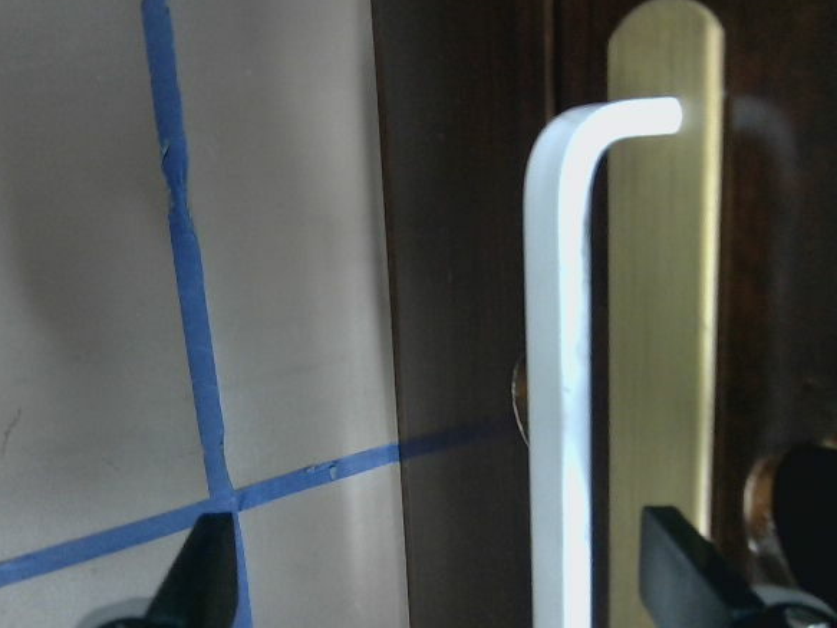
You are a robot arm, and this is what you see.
Query: What lateral and vertical jog brings the TCP onto the line toward the silver handle at pixel (x=560, y=370)?
Result: Right 2.6 cm, up 4.2 cm.
Query: Compute the depth of the silver handle at pixel (x=560, y=370) in camera coordinates.
Result: Roughly 14.1 cm.
